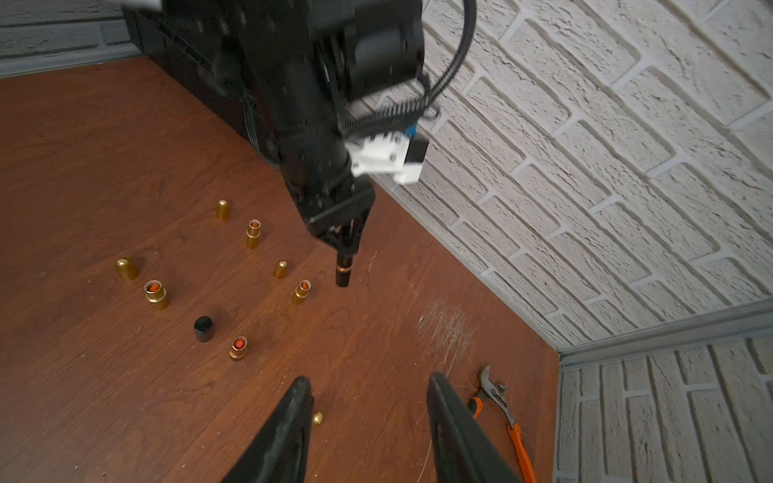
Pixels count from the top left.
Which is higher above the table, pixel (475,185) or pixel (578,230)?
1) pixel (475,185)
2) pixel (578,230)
2)
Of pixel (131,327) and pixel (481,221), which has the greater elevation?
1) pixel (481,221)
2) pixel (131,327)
1)
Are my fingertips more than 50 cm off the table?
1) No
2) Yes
1)
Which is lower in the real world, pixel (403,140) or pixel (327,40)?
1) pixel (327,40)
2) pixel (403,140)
2)
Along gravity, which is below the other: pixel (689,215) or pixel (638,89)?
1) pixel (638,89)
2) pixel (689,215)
2)
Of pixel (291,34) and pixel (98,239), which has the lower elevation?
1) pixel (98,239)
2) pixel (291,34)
1)
